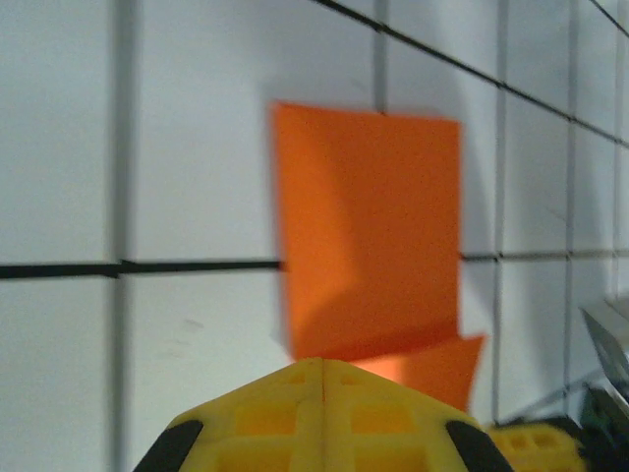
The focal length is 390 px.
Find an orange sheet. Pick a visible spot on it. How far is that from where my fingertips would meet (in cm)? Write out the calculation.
Where the fingertips would meet: pixel (318, 379), depth ≈ 9.4 cm
Orange sheet: pixel (368, 181), depth ≈ 16.1 cm
Forward = object depth - fingertip depth = 16.1 - 9.4 = 6.7 cm
Right of the fingertips ≈ 2.2 cm
Down from the fingertips ≈ -5.8 cm
Total distance = √(forward² + right² + down²) = √(6.7² + 2.2² + (-5.8)²) = 9.1 cm
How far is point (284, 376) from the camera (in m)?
0.081
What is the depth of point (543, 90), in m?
0.256
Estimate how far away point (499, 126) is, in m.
0.224
